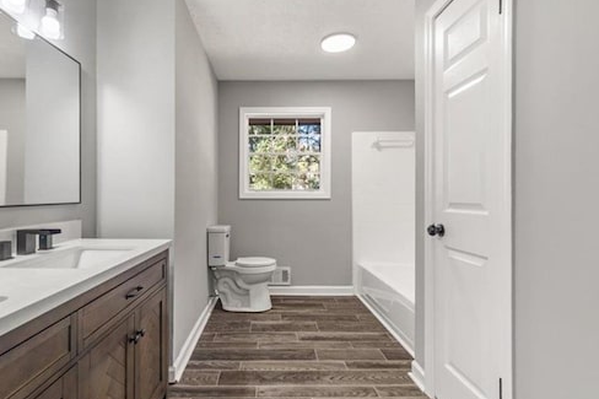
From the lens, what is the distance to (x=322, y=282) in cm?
398

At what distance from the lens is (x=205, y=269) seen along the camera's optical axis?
3.11 metres

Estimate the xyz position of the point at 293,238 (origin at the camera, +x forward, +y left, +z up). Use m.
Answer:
(3.98, 0.08, -0.45)

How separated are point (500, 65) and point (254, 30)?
1.97 metres

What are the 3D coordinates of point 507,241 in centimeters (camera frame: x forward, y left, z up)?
(135, -75, -16)

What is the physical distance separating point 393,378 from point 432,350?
35 cm

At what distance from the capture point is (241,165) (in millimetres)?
3961

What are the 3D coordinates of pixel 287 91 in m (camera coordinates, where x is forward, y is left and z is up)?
(4.03, 0.15, 1.21)

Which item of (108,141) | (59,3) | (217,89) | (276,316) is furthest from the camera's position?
(217,89)

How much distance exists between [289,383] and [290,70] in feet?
9.77

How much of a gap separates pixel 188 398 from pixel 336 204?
8.82 feet

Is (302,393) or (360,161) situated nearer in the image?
(302,393)

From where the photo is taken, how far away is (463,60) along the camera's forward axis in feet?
5.54

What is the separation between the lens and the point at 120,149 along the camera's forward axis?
6.52 feet

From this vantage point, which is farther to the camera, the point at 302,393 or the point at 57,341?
the point at 302,393

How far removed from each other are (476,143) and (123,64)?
1922 mm

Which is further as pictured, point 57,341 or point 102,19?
point 102,19

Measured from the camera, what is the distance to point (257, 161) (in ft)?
13.5

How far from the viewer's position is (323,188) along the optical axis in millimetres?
4063

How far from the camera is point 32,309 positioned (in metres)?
0.68

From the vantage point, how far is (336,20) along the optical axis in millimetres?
2756

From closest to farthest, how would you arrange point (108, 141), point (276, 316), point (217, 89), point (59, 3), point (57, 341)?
point (57, 341) → point (59, 3) → point (108, 141) → point (276, 316) → point (217, 89)

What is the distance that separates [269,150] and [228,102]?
71 centimetres
